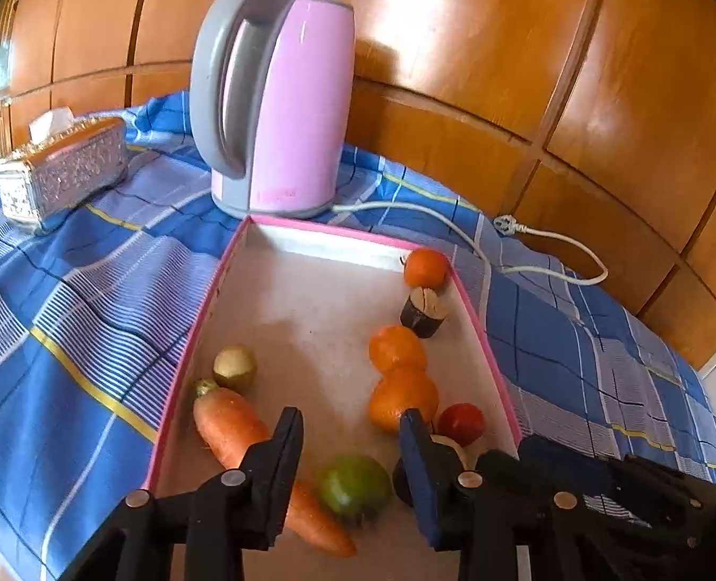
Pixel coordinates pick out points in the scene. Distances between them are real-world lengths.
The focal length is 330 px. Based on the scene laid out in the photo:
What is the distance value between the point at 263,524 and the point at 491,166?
0.510 metres

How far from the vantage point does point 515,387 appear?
9.42 inches

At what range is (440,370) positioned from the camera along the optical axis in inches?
8.80

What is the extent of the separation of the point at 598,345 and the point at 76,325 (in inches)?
21.32

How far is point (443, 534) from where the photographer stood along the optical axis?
57 mm

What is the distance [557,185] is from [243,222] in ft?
1.500

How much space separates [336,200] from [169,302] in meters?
0.244

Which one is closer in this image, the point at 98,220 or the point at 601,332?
the point at 98,220

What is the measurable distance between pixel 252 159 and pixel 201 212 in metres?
0.087

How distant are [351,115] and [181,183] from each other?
10.38 inches

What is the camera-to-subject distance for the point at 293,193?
30.7cm

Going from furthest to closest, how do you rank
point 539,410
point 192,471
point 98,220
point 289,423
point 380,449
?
point 98,220 > point 539,410 > point 380,449 > point 192,471 > point 289,423

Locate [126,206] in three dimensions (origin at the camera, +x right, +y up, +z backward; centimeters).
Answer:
(-26.6, 10.7, -30.1)

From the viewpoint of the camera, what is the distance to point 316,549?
4.45 inches

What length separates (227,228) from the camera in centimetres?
29.9

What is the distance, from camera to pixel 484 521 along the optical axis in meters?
0.055

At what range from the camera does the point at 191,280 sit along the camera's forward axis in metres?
0.231

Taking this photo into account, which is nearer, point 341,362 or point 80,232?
point 341,362

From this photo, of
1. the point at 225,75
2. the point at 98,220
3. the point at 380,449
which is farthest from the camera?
the point at 98,220

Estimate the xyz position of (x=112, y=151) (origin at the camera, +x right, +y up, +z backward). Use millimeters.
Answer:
(-310, 193, -304)

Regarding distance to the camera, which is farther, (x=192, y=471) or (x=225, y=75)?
(x=225, y=75)

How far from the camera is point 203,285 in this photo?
0.229m

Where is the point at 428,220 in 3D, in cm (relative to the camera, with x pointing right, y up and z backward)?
(9.1, 9.3, -41.2)
